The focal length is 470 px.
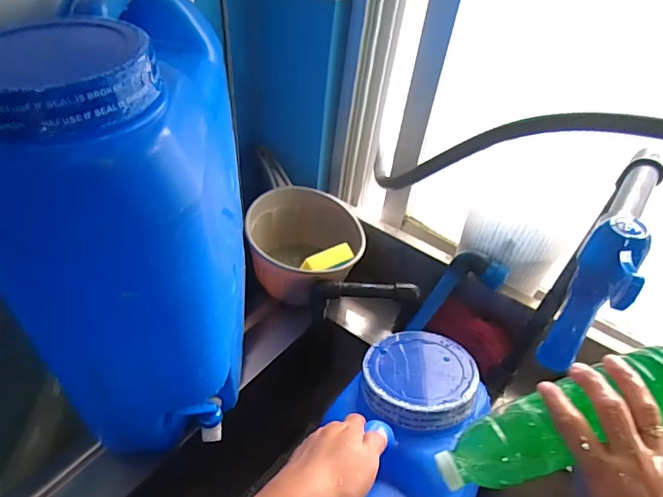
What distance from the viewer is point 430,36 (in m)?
0.67

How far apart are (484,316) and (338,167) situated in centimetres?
32.6

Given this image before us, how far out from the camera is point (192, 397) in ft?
1.42

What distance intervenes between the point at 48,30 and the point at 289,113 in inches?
17.57

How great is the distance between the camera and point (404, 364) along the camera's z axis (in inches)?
19.35

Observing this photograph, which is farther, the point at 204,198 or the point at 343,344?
the point at 343,344

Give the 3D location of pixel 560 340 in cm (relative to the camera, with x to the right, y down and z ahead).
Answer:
(13.1, 5.4, 26.9)

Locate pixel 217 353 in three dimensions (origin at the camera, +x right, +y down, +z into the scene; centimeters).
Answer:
(-10.8, 10.0, 42.9)

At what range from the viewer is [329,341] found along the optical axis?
0.70 meters

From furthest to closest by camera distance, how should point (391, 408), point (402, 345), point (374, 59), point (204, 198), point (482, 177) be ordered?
point (482, 177) → point (374, 59) → point (402, 345) → point (391, 408) → point (204, 198)

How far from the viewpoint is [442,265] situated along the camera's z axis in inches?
26.14

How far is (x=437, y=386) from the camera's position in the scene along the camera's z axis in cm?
46.2

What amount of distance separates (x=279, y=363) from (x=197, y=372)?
257mm

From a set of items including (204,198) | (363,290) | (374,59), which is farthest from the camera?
(374,59)

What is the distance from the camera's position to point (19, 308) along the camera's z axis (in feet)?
1.12

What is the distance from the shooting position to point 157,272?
1.071ft

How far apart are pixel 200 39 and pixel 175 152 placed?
213mm

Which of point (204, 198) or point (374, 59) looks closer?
point (204, 198)

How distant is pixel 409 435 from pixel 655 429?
0.20 metres

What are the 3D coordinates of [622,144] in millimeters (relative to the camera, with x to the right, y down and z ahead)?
(380, -133, 647)

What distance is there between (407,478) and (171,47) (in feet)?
1.52

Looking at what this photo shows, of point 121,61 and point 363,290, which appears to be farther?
point 363,290

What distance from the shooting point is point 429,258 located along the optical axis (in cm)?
67.7
